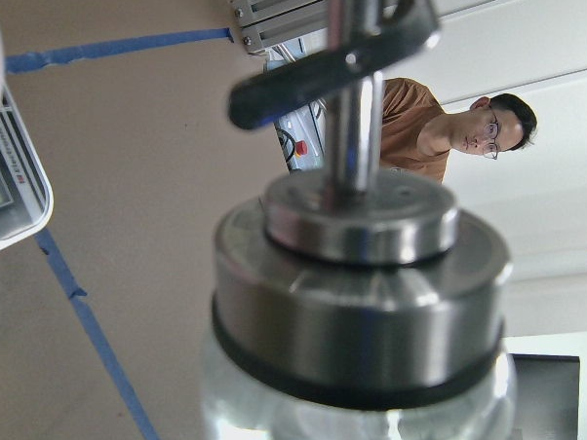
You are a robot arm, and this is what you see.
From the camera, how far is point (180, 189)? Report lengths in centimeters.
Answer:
37.8
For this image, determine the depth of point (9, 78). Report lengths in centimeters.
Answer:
24.3
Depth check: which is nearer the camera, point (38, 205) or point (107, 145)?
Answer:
point (38, 205)
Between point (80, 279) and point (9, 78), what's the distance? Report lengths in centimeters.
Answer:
11.9
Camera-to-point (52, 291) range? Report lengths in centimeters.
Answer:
24.6
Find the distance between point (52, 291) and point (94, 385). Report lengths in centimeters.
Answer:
6.2
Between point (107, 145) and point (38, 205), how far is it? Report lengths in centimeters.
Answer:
9.3
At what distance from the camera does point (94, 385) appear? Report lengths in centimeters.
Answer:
26.3
